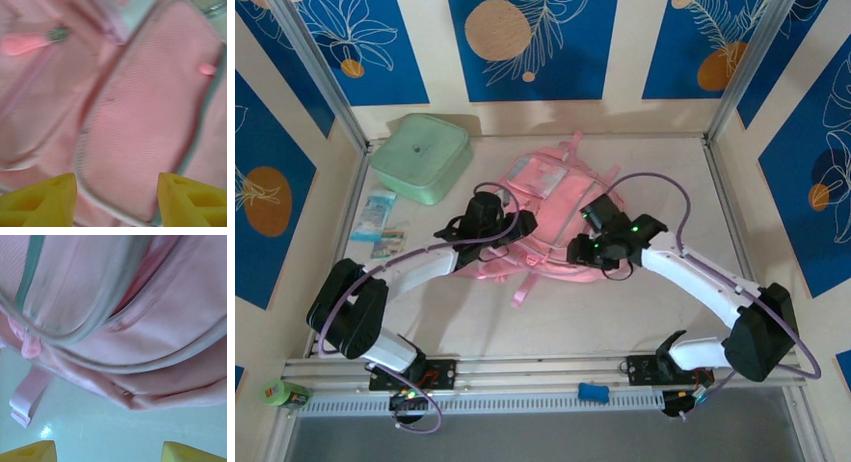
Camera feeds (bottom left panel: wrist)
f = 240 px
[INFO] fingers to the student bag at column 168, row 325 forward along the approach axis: 4.6 centimetres
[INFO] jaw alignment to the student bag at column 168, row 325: 2.9 centimetres right, then 3.8 centimetres up
